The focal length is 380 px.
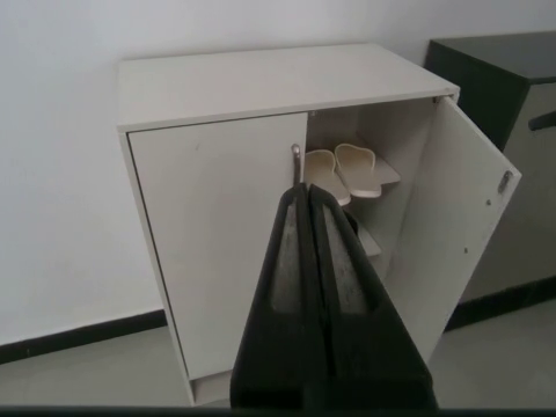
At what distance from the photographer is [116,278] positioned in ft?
3.43

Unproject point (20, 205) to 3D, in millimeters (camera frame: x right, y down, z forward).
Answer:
(-572, -6, 838)

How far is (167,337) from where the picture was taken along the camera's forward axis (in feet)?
3.85

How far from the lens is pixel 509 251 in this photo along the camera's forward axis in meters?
1.05

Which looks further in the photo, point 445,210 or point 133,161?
point 445,210

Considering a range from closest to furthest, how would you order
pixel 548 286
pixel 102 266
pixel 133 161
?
pixel 133 161 → pixel 102 266 → pixel 548 286

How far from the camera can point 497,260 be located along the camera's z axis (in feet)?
3.47

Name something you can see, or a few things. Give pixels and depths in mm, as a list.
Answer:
- open door (463, 220): 690 mm

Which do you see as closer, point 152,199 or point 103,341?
point 152,199

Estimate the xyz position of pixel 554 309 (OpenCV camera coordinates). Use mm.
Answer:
(1011, 371, 1379)

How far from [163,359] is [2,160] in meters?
0.69

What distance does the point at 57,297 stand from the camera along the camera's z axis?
1.02m

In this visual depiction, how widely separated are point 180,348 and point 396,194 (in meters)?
0.59

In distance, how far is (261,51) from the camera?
0.78 meters

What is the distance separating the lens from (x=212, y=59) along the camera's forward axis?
2.406 ft

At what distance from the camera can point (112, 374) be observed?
108.4 cm

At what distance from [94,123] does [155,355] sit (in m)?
0.71

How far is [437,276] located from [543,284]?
31.56 inches
